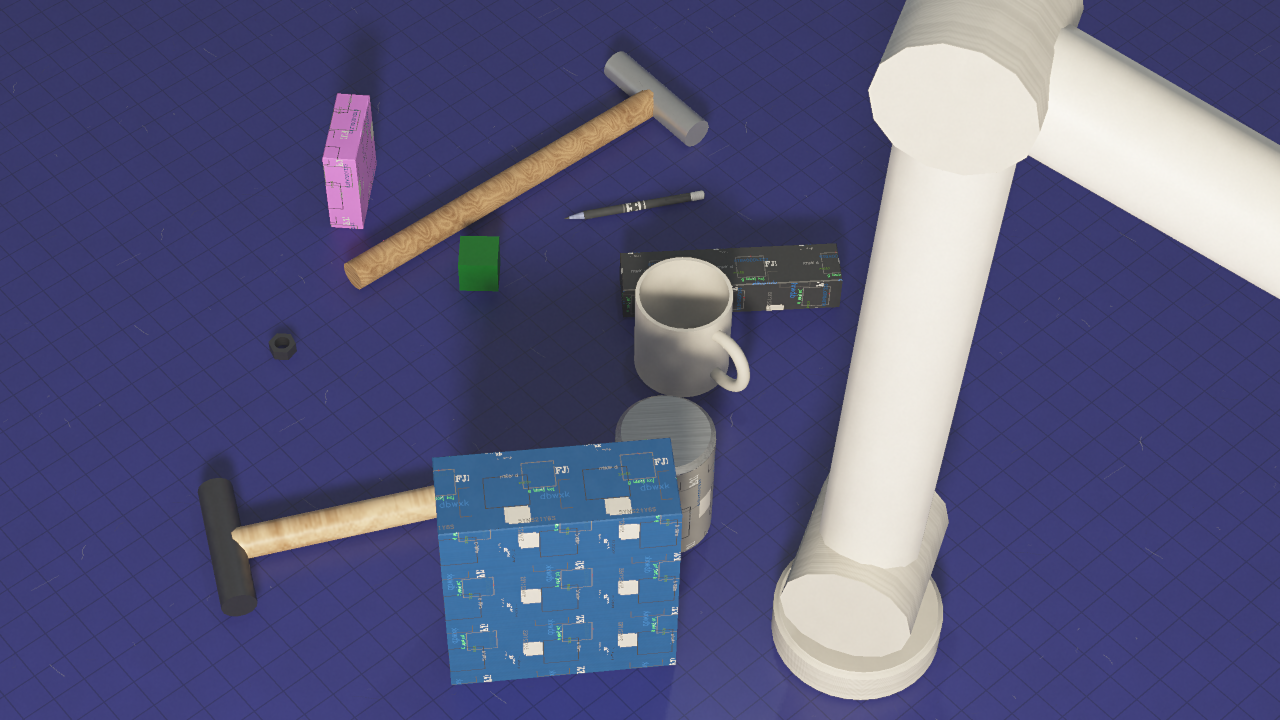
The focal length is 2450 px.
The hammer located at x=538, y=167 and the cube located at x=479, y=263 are 0.4 feet apart.
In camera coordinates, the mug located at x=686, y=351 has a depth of 6.3 feet.
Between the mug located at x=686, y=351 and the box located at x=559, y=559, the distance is 1.0 feet.
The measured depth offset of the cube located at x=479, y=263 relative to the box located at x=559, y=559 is 1.1 feet.
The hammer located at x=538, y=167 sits 6.8 feet from the camera.
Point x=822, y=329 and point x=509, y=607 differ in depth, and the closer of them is point x=509, y=607.
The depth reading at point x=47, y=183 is 6.9 feet.
